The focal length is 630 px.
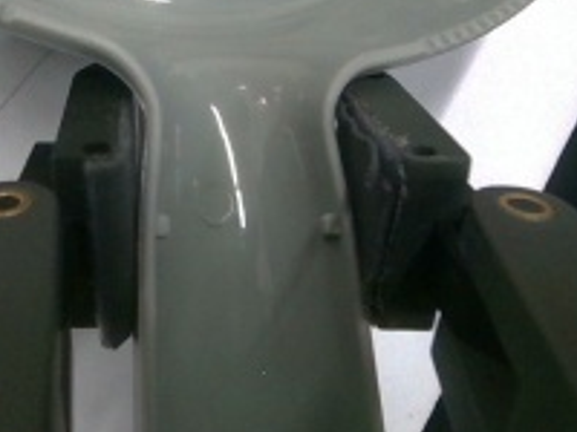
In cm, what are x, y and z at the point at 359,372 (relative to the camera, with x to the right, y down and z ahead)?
(0.8, 2.0, 8.3)

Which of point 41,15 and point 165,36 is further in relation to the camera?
point 165,36

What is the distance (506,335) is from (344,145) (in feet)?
0.119

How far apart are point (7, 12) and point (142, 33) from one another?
0.028 m

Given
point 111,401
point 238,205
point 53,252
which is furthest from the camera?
point 111,401

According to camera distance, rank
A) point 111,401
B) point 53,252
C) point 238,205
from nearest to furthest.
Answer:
1. point 53,252
2. point 238,205
3. point 111,401

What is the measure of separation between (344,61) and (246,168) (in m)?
0.026

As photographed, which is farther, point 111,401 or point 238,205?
point 111,401

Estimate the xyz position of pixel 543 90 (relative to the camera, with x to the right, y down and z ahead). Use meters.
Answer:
(0.060, -0.031, 0.160)

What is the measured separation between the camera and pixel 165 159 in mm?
89

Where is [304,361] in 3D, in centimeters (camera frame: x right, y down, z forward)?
(0.2, 1.8, 8.3)

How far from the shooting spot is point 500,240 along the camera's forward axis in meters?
0.076

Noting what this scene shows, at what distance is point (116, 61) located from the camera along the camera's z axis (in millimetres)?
88

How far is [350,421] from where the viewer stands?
0.080m

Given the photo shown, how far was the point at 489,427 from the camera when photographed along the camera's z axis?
2.91 inches

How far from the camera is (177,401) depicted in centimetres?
7.8

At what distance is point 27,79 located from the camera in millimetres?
110

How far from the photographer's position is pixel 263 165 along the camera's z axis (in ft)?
0.302

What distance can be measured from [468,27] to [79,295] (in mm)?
77

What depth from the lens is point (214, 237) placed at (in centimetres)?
8.7

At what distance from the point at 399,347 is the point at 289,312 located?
0.189 ft
